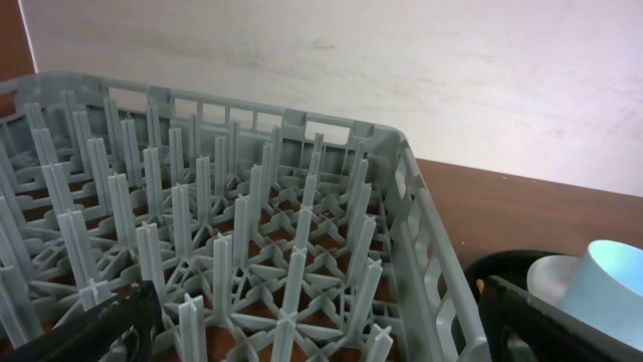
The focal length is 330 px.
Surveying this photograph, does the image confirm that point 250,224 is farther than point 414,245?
Yes

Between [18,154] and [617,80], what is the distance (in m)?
0.895

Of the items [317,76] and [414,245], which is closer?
[414,245]

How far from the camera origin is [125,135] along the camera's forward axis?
14.52 inches

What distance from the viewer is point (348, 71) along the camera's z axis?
1.844 ft

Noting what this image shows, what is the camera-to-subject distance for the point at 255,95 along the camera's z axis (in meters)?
0.589

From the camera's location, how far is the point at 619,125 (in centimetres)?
58.1

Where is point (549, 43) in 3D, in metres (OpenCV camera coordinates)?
(0.369, -0.225, 0.525)

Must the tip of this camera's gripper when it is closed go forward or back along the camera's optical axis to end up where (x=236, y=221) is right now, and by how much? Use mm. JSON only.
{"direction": "forward", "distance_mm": 181}

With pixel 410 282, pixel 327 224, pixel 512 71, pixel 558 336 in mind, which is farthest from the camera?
pixel 512 71

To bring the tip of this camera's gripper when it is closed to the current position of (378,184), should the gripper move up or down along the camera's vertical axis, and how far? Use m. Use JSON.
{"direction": "up", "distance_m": 0.030}

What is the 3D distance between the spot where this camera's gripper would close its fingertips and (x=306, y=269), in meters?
0.226

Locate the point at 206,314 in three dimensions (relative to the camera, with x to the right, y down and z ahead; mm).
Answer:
(-92, 105, 257)

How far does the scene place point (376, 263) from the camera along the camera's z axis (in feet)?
0.729

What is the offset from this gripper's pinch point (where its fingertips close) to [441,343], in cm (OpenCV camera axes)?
(7.9, 7.2, 11.6)

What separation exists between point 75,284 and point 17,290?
0.059 meters

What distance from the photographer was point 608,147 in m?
0.602

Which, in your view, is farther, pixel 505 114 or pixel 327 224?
pixel 505 114

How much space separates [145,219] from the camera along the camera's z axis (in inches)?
13.40

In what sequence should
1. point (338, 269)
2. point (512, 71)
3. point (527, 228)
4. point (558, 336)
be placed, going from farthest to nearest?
point (512, 71), point (527, 228), point (338, 269), point (558, 336)

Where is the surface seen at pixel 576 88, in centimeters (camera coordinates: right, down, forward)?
(43.8, -16.0, 55.5)

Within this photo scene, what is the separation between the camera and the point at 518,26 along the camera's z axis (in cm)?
51.6

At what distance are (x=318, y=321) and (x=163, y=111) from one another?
0.352m

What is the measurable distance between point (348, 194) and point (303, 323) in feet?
0.683

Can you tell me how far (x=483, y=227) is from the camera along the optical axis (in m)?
0.459

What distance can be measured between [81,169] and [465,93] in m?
0.592

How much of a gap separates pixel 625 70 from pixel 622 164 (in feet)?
0.603
